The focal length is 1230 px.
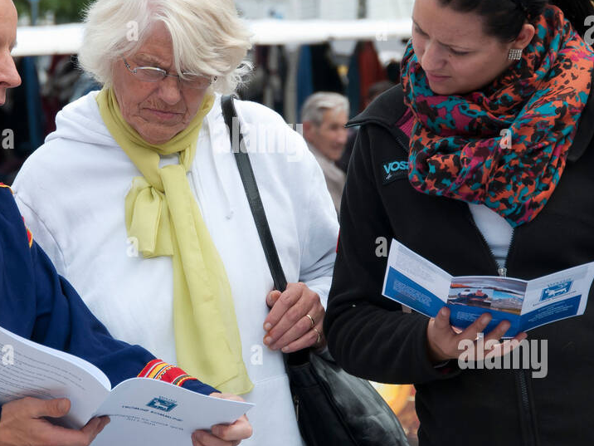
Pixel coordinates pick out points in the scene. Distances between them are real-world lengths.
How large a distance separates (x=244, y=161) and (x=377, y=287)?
0.56 m

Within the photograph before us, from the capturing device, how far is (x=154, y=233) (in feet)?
9.28

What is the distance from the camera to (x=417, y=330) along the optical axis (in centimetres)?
244

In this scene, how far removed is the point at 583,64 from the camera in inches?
95.6

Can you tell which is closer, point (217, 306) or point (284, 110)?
point (217, 306)

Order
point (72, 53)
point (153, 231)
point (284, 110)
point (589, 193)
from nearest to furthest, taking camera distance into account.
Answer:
point (589, 193)
point (153, 231)
point (72, 53)
point (284, 110)

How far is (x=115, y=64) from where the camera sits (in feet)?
9.35

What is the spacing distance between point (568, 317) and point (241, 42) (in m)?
1.04

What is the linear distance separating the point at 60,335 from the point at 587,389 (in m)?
1.07

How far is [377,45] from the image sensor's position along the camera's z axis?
14.4 meters

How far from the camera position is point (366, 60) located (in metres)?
14.3

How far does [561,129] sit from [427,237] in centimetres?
34

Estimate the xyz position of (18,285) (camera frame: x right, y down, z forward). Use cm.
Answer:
(-57, 13, 252)

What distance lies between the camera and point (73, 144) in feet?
9.67

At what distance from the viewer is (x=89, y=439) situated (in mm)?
2354

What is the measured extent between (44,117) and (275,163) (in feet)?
34.7

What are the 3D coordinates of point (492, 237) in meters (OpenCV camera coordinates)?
(0.39, 0.03, 2.46)

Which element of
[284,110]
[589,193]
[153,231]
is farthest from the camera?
[284,110]

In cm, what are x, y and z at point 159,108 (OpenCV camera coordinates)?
(-32, -27, 285)

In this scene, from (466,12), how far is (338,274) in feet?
2.08

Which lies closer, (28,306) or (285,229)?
(28,306)

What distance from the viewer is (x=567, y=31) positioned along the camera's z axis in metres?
2.49

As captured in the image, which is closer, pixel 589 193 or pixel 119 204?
pixel 589 193
